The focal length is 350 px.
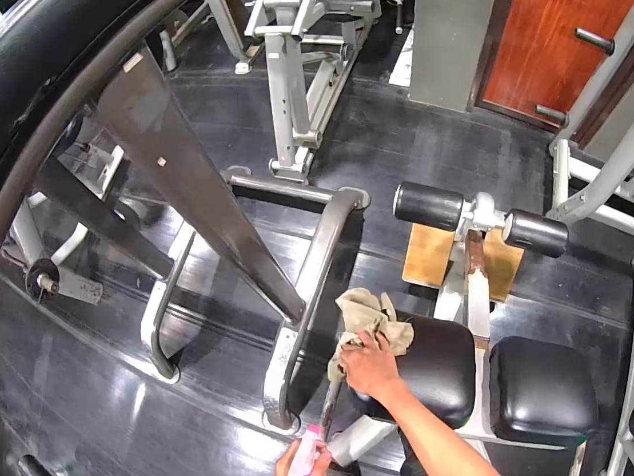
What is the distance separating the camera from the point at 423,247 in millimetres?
1273

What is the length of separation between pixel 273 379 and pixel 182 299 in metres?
0.736

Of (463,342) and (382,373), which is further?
(463,342)

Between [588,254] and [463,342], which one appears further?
[588,254]

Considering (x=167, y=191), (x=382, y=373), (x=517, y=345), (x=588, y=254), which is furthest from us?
(x=588, y=254)

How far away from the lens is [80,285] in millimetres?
1602

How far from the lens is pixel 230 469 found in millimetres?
1270

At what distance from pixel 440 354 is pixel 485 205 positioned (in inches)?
22.55

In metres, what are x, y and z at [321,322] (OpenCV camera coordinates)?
(0.017, 0.349, 1.428)

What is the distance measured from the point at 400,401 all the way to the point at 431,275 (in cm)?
88.1

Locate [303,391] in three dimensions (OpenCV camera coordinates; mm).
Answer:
(-72, 647, 1395)

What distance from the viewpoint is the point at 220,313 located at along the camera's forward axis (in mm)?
1571

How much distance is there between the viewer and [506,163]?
1492 millimetres

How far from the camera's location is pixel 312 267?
1.325 meters

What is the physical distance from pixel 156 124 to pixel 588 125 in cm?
190.6

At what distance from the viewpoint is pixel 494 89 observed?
58.65 inches

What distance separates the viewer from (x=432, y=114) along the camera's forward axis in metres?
1.711

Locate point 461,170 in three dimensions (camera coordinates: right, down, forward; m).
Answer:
(0.656, -0.329, 1.519)

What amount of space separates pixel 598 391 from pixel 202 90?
285.6 cm

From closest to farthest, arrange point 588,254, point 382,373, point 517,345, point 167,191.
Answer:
point 167,191, point 382,373, point 517,345, point 588,254

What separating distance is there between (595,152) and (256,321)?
1876 millimetres

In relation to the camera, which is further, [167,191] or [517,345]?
[517,345]

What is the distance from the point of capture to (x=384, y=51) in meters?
1.920
